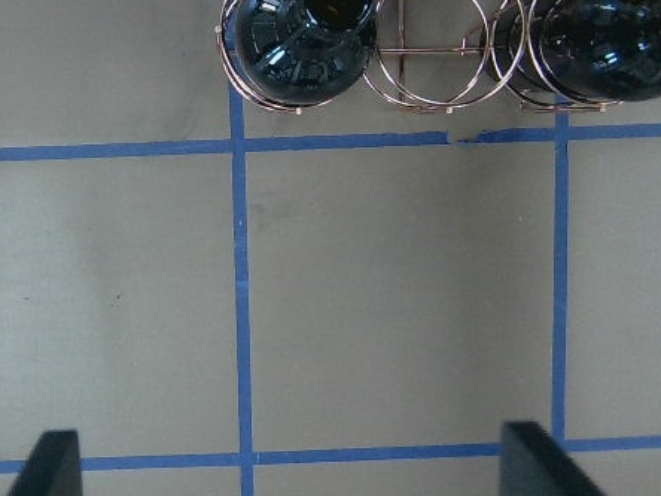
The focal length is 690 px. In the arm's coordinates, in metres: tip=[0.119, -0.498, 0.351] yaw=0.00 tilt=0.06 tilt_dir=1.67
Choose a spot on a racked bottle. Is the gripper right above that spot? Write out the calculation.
Racked bottle: at (301, 2)
Spot straight below the gripper: (255, 250)
Error right in the image ≈ 0.013 m
Error up in the image ≈ 0.123 m
Image right, in the arm's axes = (cos(yaw), sin(yaw)) = (cos(0.00), sin(0.00)) = (1.000, 0.000)
Image up, in the arm's axes = (-sin(yaw), cos(yaw)) = (0.000, 1.000)
Move = error right × image right + error up × image up = 0.013 × (1.000, 0.000) + 0.123 × (0.000, 1.000) = (0.013, 0.123) m
Goal = tip + move = (0.119, -0.498) + (0.013, 0.123) = (0.132, -0.375) m
Distance to move = √(0.013² + 0.123²) = 0.124 m
Lined up (within 0.02 m)? 0.124 ≥ 0.02, so no
